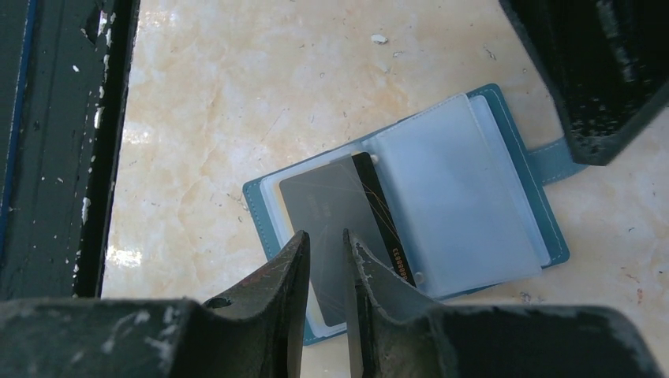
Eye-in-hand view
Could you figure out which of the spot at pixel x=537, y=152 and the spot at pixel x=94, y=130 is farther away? spot at pixel x=94, y=130
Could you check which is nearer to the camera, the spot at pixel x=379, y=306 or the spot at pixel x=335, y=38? spot at pixel x=379, y=306
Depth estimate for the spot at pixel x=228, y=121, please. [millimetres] 218
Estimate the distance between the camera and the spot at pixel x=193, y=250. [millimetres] 220
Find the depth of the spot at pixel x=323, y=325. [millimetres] 192
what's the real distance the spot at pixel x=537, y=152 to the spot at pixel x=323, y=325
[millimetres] 153
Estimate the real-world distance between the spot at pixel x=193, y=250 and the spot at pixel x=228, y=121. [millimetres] 86
